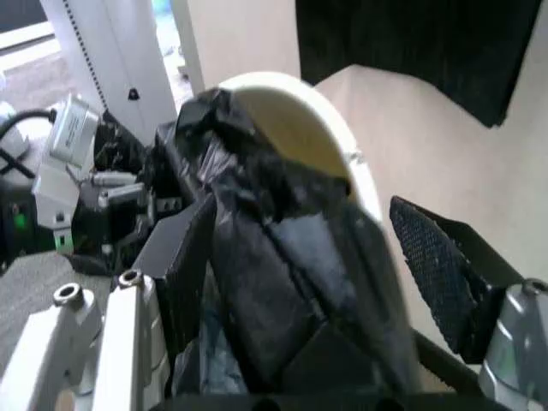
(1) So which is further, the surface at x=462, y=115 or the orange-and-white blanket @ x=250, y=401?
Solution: not in view
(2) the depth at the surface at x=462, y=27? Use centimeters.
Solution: 27
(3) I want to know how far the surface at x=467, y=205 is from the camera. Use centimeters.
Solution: 38
